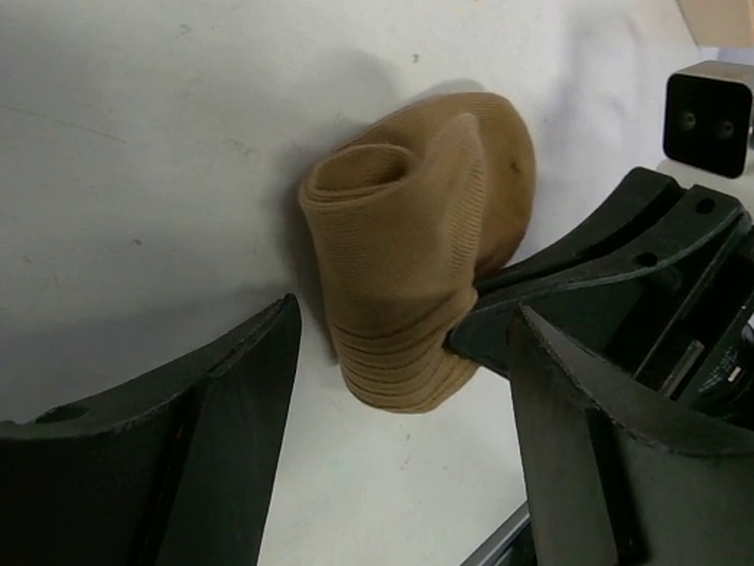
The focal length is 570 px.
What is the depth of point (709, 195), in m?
0.211
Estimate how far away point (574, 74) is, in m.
0.316
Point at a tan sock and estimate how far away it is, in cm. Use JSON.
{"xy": [416, 211], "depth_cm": 14.9}
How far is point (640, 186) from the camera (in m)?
0.232
